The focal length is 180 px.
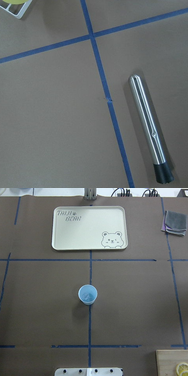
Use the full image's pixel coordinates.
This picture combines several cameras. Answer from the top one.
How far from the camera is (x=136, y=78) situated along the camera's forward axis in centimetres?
34.8

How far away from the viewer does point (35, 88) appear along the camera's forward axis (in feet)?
1.221

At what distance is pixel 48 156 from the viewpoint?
1.199 ft

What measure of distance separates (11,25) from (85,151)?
300 mm

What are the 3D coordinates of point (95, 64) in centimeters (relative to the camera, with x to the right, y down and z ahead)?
(0.2, -6.1, 36.9)

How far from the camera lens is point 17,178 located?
366mm

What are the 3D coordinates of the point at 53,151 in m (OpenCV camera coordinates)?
(-0.082, 0.114, 0.366)

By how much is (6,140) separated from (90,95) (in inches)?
7.55

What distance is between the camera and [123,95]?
364 millimetres

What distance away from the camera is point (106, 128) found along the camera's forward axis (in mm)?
363

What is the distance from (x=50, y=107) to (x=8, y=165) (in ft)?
0.474

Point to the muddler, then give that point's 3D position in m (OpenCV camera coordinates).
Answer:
(148, 125), at (0.103, 0.060, 0.343)

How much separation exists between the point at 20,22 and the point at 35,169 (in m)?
0.301

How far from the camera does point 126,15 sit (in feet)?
1.213

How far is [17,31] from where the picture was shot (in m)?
0.378
